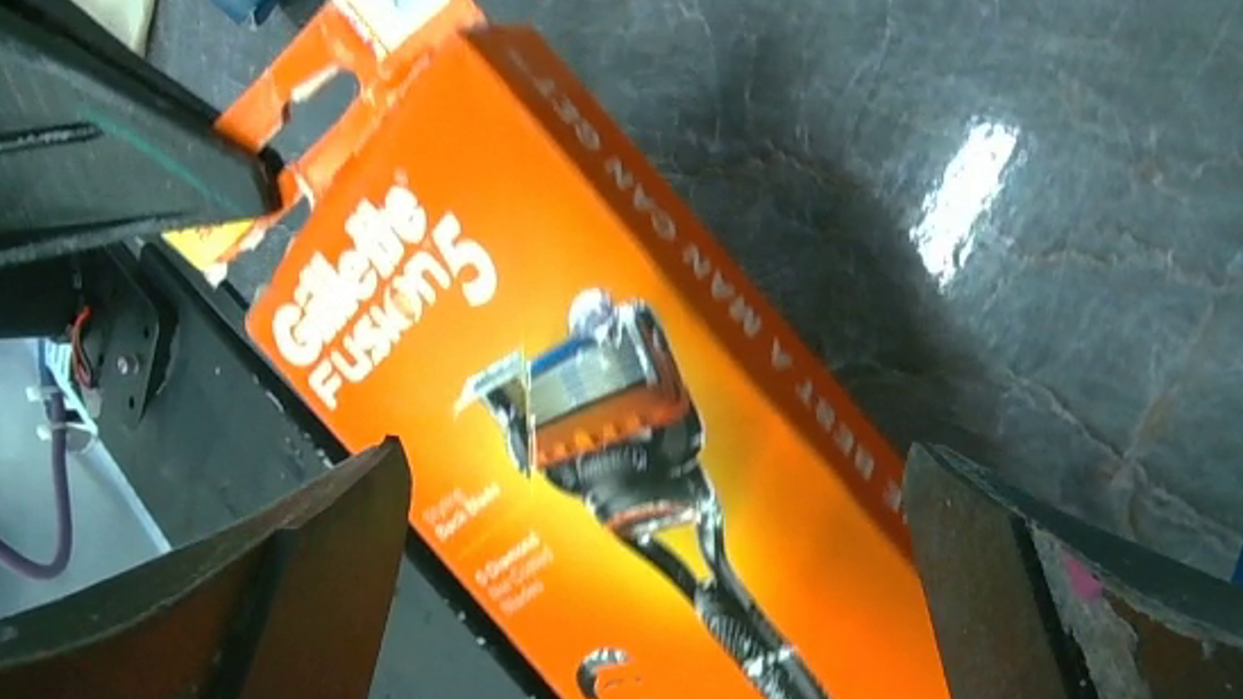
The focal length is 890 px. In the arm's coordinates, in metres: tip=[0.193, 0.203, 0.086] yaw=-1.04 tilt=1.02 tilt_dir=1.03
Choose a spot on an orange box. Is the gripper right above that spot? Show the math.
Orange box: at (654, 489)
Spot straight below the gripper: (745, 449)
Error right in the picture ≈ -0.020 m
Error up in the picture ≈ -0.009 m
Picture right, in the arm's axes = (cos(yaw), sin(yaw)) = (cos(-1.04), sin(-1.04)) = (0.506, -0.862)
Picture up, in the arm's axes = (-sin(yaw), cos(yaw)) = (0.862, 0.506)
Move = error right × picture right + error up × picture up = -0.020 × (0.506, -0.862) + (-0.009) × (0.862, 0.506) = (-0.018, 0.013) m
Target = tip + move = (0.193, 0.203) + (-0.018, 0.013) = (0.175, 0.216) m
Length of the move = √((-0.018)² + 0.013²) = 0.022 m
Lined up (within 0.02 m)? 0.022 ≥ 0.02, so no
